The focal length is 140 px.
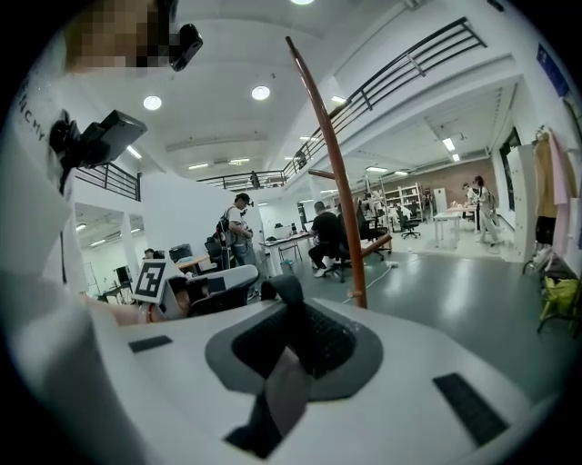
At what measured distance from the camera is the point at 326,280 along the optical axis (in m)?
2.208

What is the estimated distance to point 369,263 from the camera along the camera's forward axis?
2374mm

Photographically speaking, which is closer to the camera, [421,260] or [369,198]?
[421,260]

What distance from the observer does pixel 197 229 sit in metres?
3.883

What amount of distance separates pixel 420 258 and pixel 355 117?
3436 mm

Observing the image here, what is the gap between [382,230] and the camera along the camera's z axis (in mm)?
2426

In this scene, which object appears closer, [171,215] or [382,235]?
[382,235]

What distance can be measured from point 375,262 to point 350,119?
3657 millimetres

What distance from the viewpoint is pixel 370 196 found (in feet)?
9.213

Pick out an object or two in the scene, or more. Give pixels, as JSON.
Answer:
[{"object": "grey strap", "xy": [278, 400]}]

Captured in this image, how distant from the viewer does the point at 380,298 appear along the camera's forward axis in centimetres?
137.8

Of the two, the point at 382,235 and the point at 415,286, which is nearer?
the point at 415,286

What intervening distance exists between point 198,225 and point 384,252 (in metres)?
5.261

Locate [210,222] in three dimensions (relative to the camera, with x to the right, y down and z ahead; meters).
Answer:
(-2.803, -0.265, 4.120)

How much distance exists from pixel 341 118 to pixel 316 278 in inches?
167.10

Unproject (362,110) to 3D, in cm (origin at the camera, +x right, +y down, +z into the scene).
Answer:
(158.0, -284.1, 240.5)

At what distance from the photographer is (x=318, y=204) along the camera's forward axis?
2.350 meters

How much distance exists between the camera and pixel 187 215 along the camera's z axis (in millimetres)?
3761
